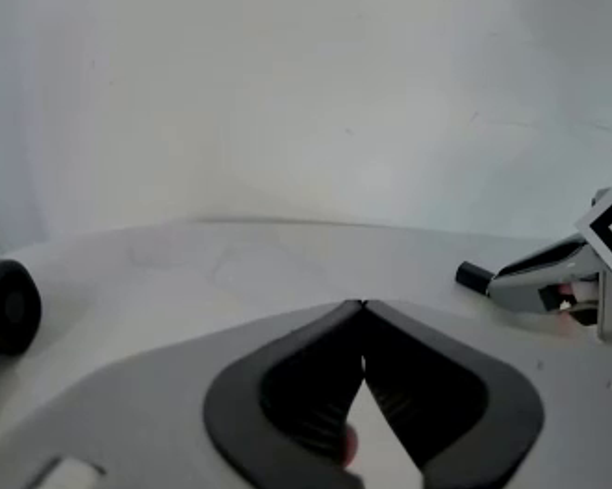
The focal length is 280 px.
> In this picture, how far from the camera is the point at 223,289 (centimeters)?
Maybe 27.7 centimeters.
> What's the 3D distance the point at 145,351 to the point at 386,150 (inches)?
Somewhere around 12.7 inches.
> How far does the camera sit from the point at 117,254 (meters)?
It's roughly 0.312 meters from the lens.
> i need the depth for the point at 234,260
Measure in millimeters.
Roughly 317 millimeters.
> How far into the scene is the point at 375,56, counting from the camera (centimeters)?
Its depth is about 27.0 centimeters.
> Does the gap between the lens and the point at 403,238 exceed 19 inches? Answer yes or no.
no
